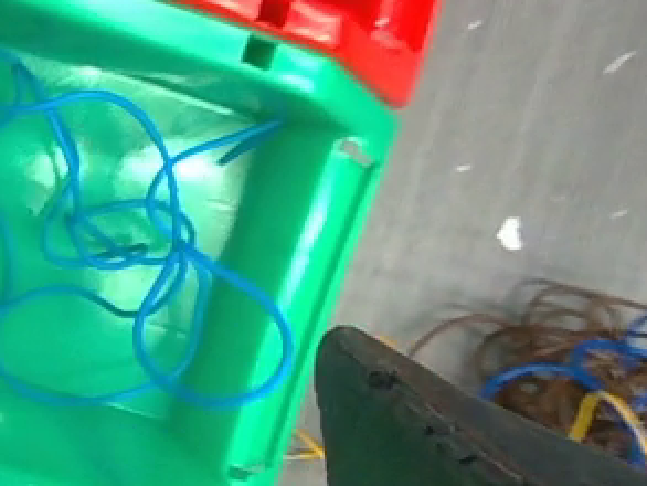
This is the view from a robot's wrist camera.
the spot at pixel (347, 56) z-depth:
9.0 inches
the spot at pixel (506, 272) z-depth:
13.1 inches
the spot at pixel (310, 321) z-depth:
10.5 inches
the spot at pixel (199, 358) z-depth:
11.4 inches
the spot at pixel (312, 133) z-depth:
10.6 inches
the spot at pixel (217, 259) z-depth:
11.7 inches
